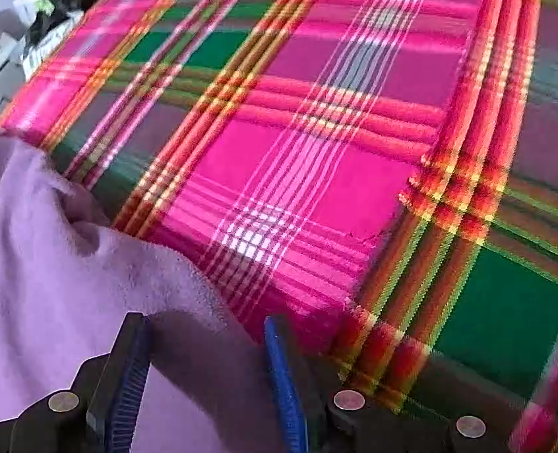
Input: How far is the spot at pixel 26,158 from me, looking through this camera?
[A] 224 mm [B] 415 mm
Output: [A] 224 mm
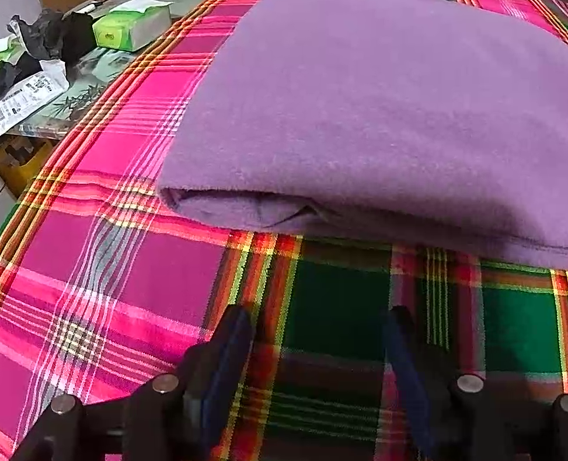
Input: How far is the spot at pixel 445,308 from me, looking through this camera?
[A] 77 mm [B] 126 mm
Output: [B] 126 mm
